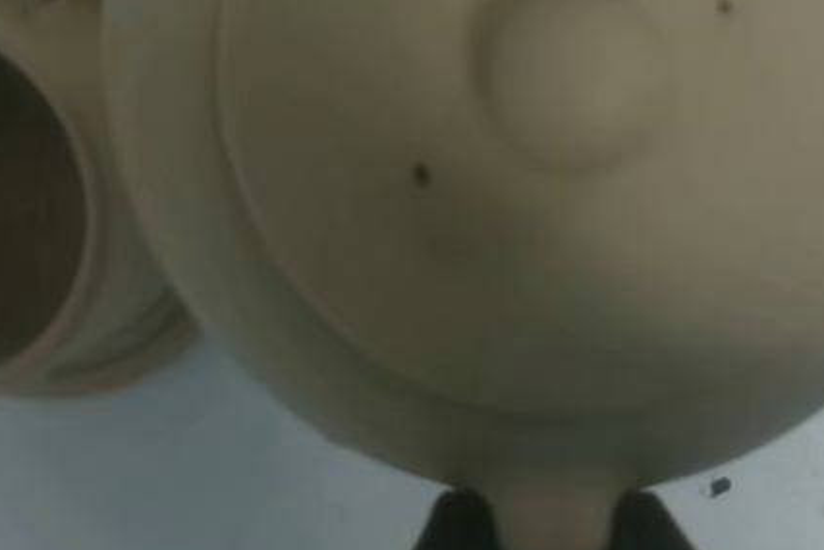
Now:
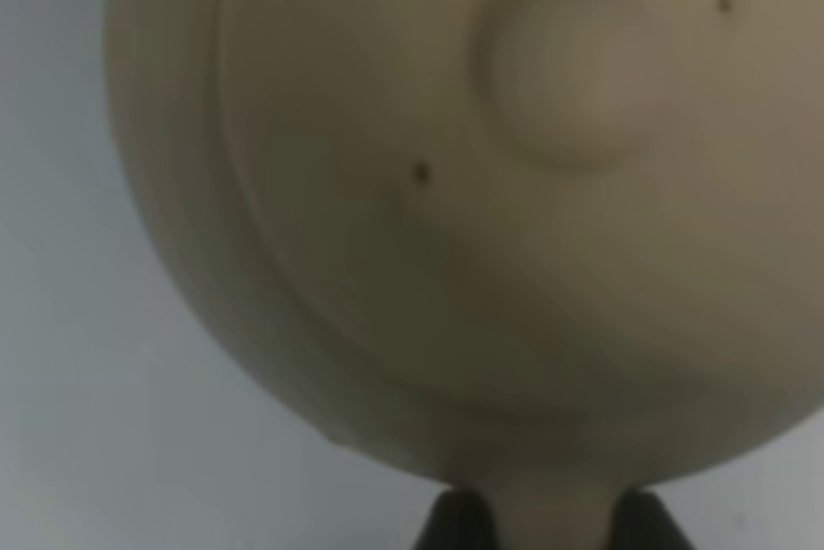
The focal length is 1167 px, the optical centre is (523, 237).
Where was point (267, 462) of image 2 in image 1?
out of view
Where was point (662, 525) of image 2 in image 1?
on the gripper
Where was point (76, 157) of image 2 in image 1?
out of view
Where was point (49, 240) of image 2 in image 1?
out of view
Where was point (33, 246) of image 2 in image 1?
out of view
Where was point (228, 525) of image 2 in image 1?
out of view
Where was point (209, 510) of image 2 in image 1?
out of view
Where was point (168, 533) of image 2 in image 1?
out of view
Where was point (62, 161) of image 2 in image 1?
out of view
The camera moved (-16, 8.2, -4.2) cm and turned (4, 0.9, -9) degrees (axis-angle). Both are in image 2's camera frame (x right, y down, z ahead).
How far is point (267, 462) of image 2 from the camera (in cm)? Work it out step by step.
In image 1: out of view, so can't triangulate
Estimated depth ≈ 27.0 cm
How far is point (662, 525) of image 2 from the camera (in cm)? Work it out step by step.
In image 1: it moves with the camera, so can't triangulate
Estimated depth ≈ 11.0 cm
